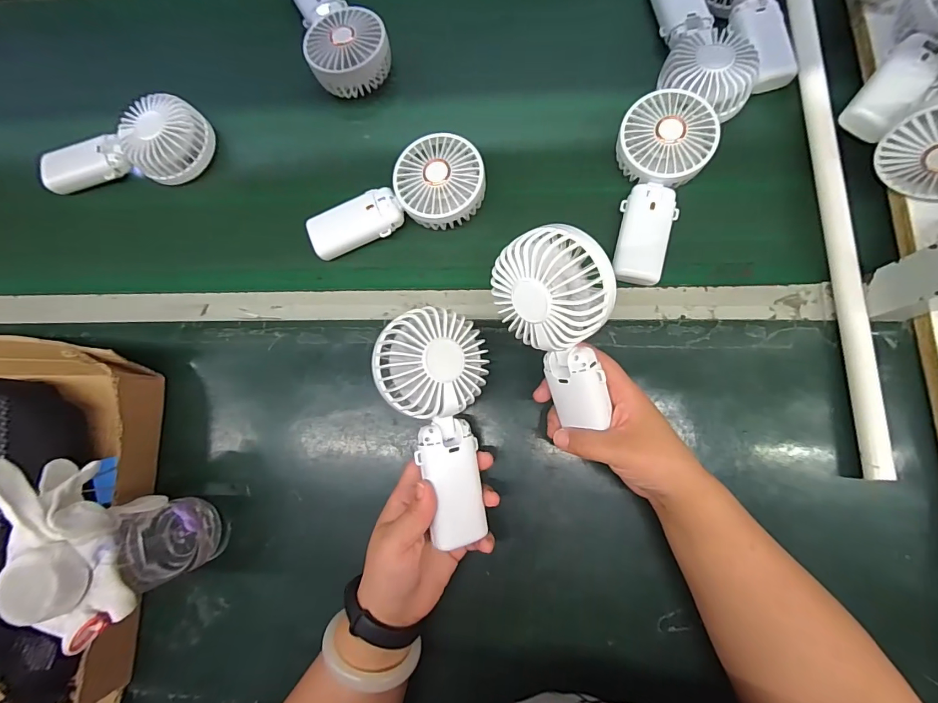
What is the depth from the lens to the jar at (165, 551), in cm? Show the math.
Edge pixels: (118, 568), (223, 518)
True size across the view ≈ 9.9 cm
Apparent size = √((223 - 118)² + (568 - 518)²) = 116 px
Focal length ≈ 430 px
Depth = focal length × true size / apparent size = 430 × 9.9 / 116 = 36.7 cm
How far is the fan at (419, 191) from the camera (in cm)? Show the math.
Edge pixels: (305, 222), (485, 172)
True size across the view ≈ 19.0 cm
Apparent size = √((485 - 305)² + (222 - 172)²) = 187 px
Depth = focal length × true size / apparent size = 430 × 19.0 / 187 = 43.7 cm
